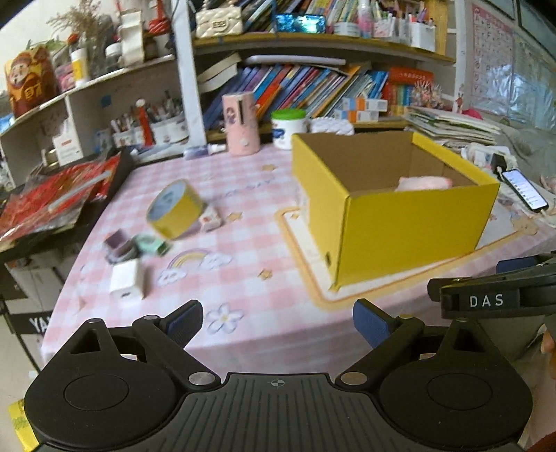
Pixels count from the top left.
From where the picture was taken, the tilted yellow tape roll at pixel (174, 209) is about 36 cm away.
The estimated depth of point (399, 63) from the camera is 81 cm.
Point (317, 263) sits 34 cm from the camera.
